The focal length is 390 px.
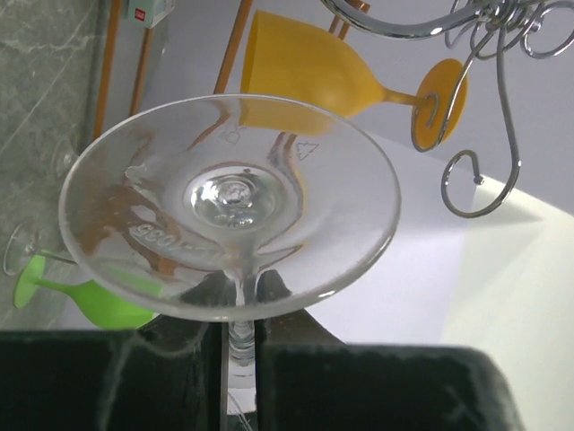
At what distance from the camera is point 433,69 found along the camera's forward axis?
0.34m

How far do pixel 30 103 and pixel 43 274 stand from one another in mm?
264

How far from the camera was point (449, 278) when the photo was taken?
103.5 cm

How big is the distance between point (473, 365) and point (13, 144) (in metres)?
0.41

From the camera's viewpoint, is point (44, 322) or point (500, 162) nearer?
point (44, 322)

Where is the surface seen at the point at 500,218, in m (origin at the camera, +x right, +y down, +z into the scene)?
(0.599, 0.009, 1.118)

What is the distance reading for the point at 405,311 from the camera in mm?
987

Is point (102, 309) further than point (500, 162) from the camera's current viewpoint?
No

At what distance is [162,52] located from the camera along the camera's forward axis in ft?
2.84

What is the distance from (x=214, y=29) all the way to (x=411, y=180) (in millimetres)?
594

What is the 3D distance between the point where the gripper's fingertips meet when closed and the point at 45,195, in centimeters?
41.0

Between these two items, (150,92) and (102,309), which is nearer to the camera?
(102,309)

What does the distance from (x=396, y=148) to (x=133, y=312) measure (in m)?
0.77

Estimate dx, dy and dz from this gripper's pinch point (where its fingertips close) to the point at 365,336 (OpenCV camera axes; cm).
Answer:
(20.4, 27.3, 79.7)

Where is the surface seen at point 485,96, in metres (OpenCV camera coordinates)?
(0.405, -0.243, 0.813)

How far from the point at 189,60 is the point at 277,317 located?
92.7cm

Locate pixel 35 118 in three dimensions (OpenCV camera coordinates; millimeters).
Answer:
(-247, -96, 364)

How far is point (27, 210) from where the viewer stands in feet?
1.34

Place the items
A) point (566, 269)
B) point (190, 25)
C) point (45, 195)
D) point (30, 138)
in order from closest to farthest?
point (30, 138) < point (45, 195) < point (190, 25) < point (566, 269)

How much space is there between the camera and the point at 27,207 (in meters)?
0.41

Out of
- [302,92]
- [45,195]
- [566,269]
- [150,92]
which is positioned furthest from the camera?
[566,269]

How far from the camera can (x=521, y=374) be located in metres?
1.11

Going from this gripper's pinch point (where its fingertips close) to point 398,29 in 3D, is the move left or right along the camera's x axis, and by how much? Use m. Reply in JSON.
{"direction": "right", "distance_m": 0.082}

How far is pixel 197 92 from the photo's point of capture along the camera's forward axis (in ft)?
2.99

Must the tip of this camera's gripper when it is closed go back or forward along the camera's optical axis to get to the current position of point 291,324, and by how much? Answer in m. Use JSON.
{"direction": "back", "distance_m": 0.065}

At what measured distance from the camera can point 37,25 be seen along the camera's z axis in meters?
0.32

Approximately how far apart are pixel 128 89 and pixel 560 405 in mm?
1366
